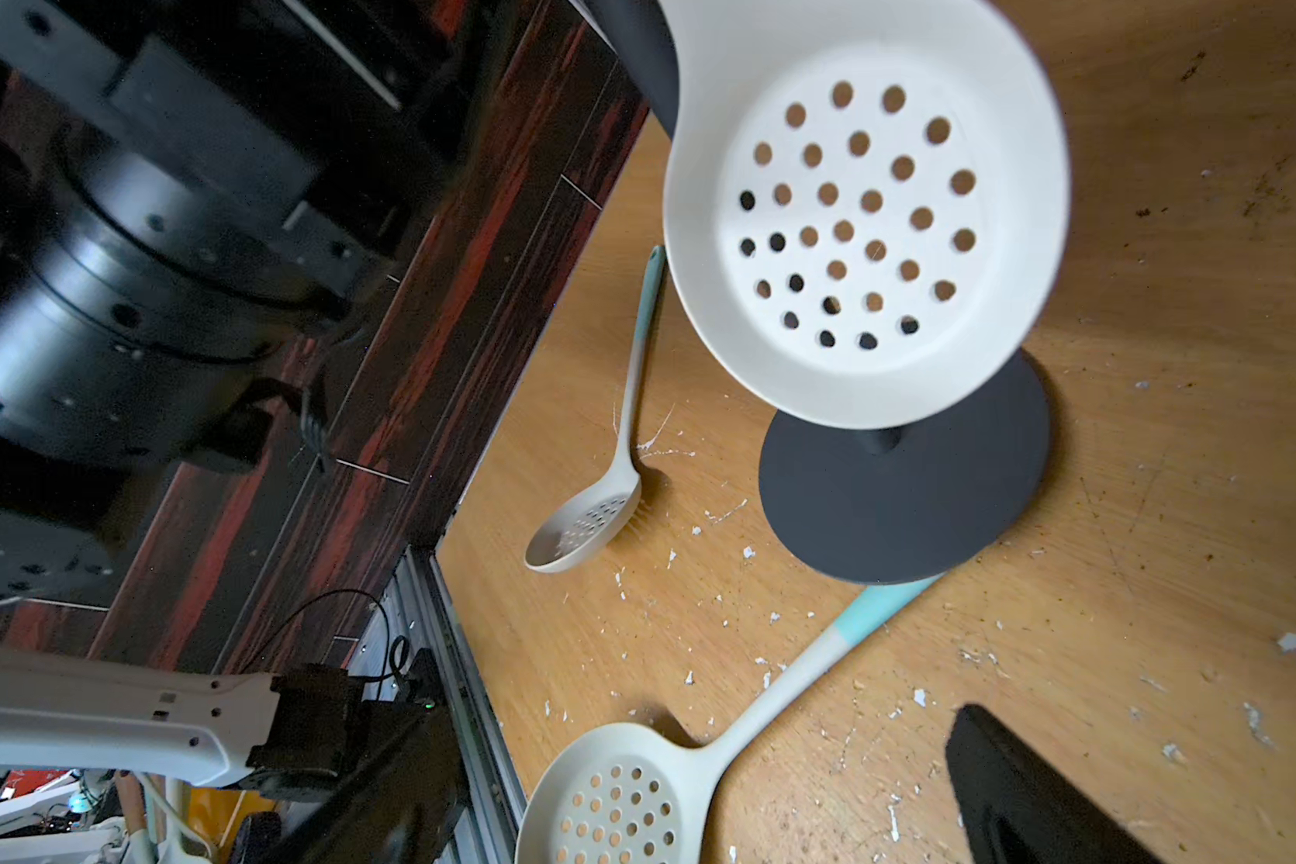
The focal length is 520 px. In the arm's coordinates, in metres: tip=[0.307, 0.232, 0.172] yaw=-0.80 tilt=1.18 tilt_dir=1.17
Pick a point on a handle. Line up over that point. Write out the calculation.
Handle: pixel (639, 353)
Going straight down, the gripper lands at: (986, 767)
Error right in the image ~ -0.207 m
Error up in the image ~ 0.303 m
Image right, in the arm's axes = (cos(yaw), sin(yaw)) = (cos(-0.80), sin(-0.80)) = (0.697, -0.717)
Image up, in the arm's axes = (-sin(yaw), cos(yaw)) = (0.717, 0.697)
Move = error right * image right + error up * image up = -0.207 * (0.697, -0.717) + 0.303 * (0.717, 0.697) = (0.073, 0.360) m
Target = tip + move = (0.307, 0.232) + (0.073, 0.360) = (0.380, 0.592) m
Distance to move = sqrt(0.073**2 + 0.360**2) = 0.367 m
Lined up already (within 0.02 m)? 0.367 >= 0.02, so no
